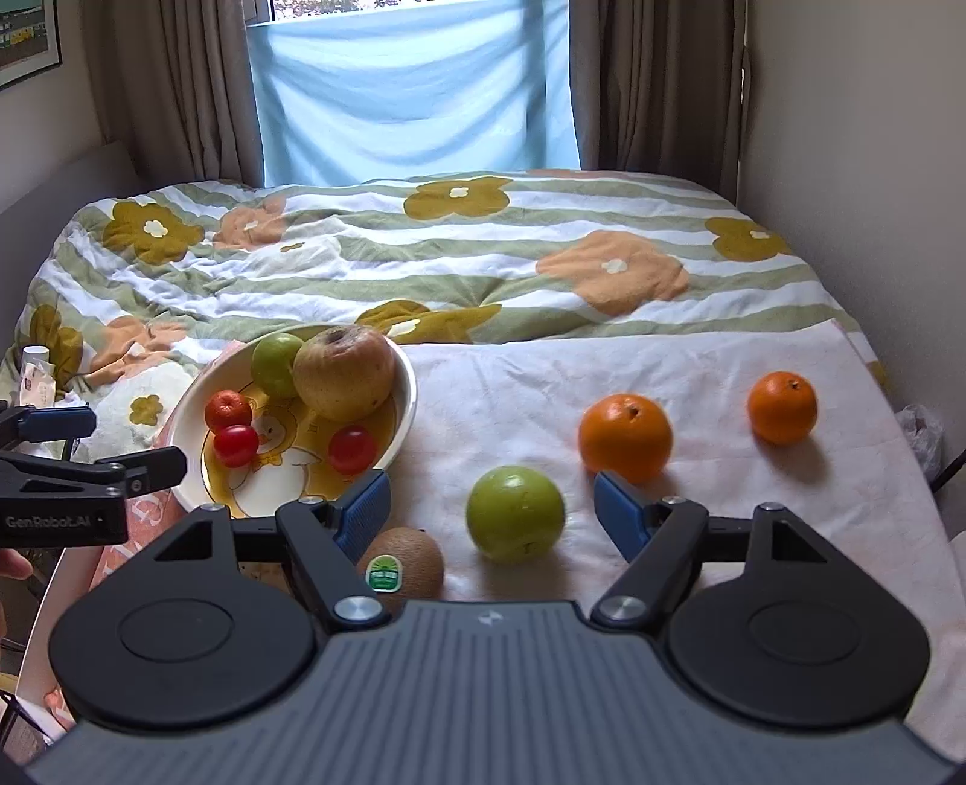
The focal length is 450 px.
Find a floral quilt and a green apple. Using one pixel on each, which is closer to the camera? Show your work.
Floral quilt: at (179, 271), depth ≈ 89.9 cm
Green apple: at (514, 508), depth ≈ 22.0 cm
Compare the depths: 22.0 < 89.9
Answer: green apple
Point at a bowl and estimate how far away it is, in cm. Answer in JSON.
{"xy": [290, 467], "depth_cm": 28.9}
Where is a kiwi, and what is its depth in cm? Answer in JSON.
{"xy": [417, 554], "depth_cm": 21.6}
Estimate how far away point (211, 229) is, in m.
1.06
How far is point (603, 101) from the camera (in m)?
1.21
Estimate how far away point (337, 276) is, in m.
0.86
